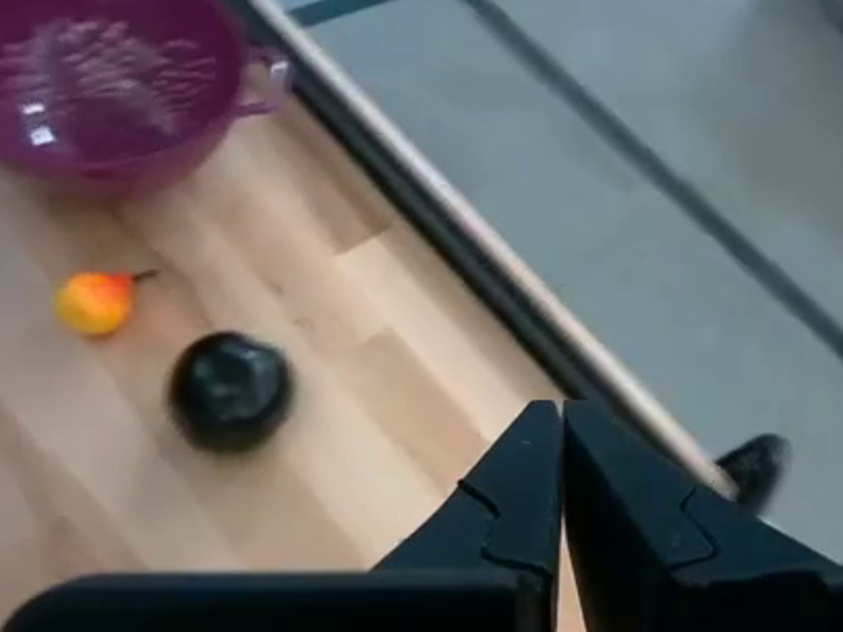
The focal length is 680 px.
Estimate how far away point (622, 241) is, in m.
1.63
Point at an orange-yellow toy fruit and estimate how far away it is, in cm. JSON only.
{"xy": [92, 301], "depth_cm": 32.3}
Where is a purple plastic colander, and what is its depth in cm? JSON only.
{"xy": [79, 56], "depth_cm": 37.8}
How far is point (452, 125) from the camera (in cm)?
168.1
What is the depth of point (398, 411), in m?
0.36
